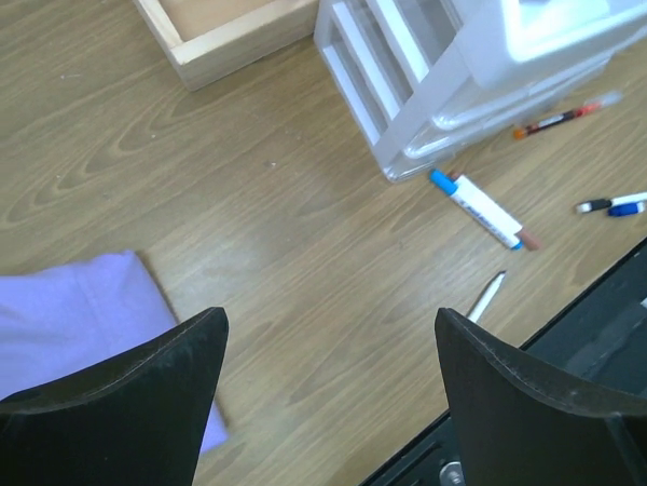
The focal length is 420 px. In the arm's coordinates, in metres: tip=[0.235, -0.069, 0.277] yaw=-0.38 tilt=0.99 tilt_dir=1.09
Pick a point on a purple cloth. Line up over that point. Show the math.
Purple cloth: at (70, 318)
Where the gripper would land: (298, 313)
Gap right in the picture ≈ -0.183 m
Gap up in the picture ≈ -0.004 m
Picture right, in the arm's axes = (cos(yaw), sin(yaw)) = (cos(-0.38), sin(-0.38)) = (0.929, -0.371)
Picture up, in the arm's axes = (-sin(yaw), cos(yaw)) = (0.371, 0.929)
Move = gap right × picture right + gap up × picture up = -0.183 × (0.929, -0.371) + (-0.004) × (0.371, 0.929) = (-0.171, 0.064) m
Goal = tip + move = (0.235, -0.069) + (-0.171, 0.064) = (0.064, -0.005) m
Length of the move = √((-0.171)² + 0.064²) = 0.183 m
Lined up already (within 0.02 m)? 0.183 ≥ 0.02, so no
